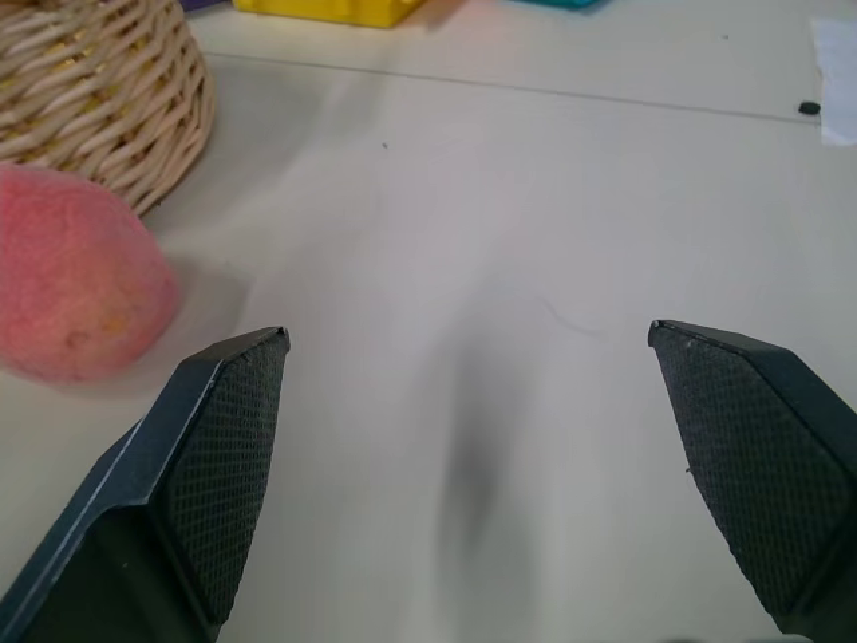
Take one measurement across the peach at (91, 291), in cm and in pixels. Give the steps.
True size ~ 6.3 cm
Opposite edges: (91, 182), (91, 381)
Size in the image = 381 - 182 = 199 px
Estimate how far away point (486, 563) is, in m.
0.139
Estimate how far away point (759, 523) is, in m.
0.071
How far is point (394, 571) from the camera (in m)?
0.138
